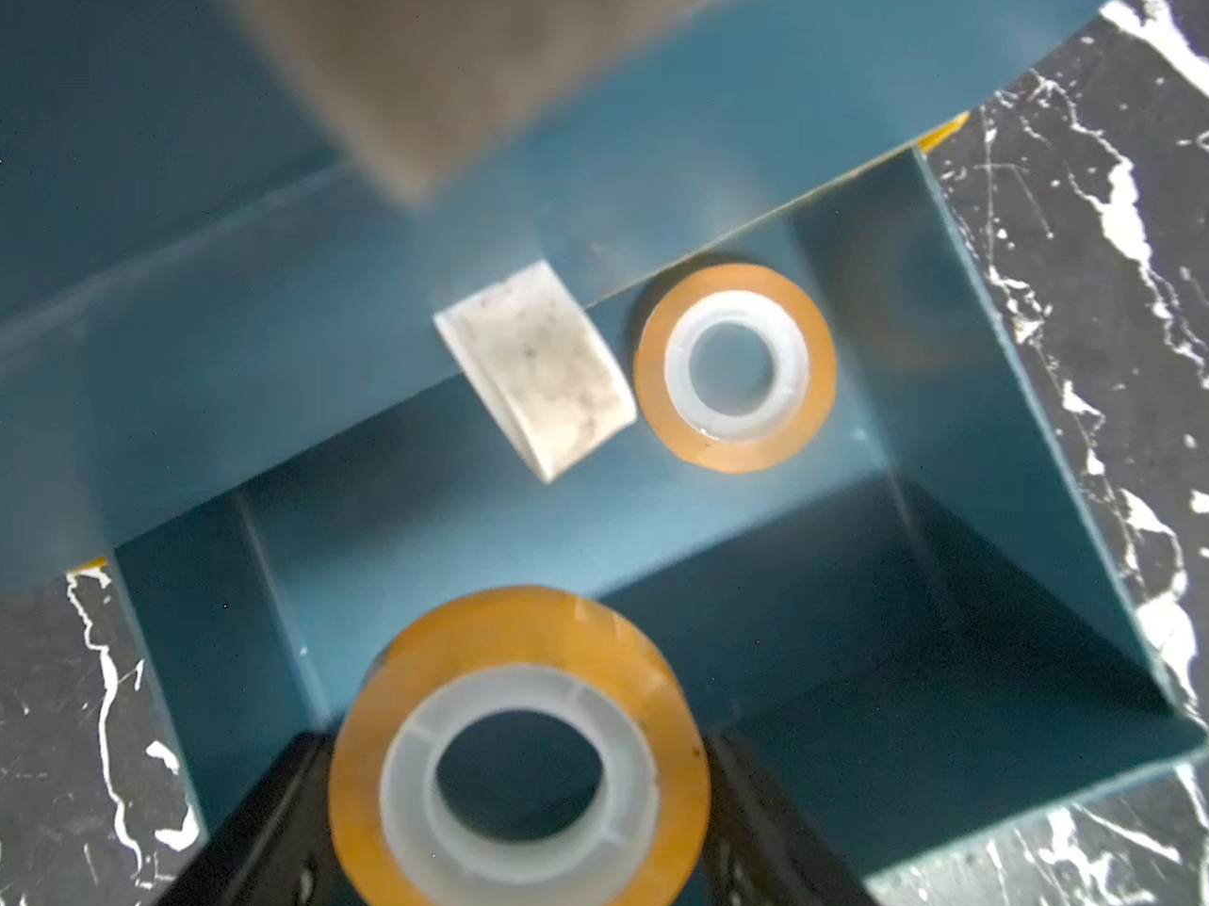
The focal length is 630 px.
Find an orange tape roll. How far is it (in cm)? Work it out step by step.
Position in the image: (619, 870)
Edge pixels: (362, 691), (688, 876)
Apparent span = √((688 - 362)² + (876 - 691)²) = 375 px
Real span ≈ 5.0 cm
Depth = focal length × real span / apparent span = 630 × 5.0 / 375 = 8.4 cm
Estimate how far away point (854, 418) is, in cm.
17.9
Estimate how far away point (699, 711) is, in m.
0.18
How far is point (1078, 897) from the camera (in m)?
0.17
